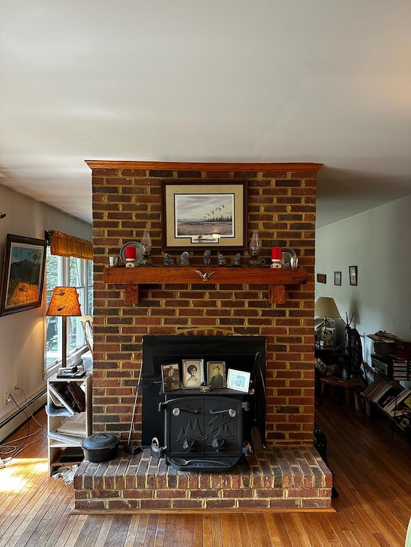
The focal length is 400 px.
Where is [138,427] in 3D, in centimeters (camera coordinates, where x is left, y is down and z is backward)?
(50, 115, -302)

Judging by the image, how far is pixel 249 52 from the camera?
1.39 meters

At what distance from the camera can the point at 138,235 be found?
2994 mm

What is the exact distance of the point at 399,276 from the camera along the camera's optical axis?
4.27 m

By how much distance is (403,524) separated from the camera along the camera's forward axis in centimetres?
249

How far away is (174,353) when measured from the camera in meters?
2.99

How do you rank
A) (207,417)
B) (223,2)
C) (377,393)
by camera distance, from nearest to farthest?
(223,2) → (207,417) → (377,393)

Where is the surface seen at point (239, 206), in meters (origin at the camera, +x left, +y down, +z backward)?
(-0.25, -0.49, -2.96)

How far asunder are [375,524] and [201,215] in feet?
7.53

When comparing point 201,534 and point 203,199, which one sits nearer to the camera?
point 201,534

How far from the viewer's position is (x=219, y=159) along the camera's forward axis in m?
2.81

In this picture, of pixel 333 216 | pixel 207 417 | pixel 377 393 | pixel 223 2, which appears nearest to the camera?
pixel 223 2

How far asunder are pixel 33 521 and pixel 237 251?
2.20 meters

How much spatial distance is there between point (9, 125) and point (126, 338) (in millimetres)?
1597

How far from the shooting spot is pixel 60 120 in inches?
81.4

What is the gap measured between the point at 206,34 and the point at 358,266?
4586 millimetres

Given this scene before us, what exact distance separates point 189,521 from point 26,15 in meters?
2.68

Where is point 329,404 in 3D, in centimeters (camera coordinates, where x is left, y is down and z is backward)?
(-145, 154, -474)

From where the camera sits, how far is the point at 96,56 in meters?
1.42

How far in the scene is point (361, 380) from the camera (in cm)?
507

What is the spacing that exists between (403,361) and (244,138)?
110 inches

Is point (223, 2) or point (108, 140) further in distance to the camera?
point (108, 140)
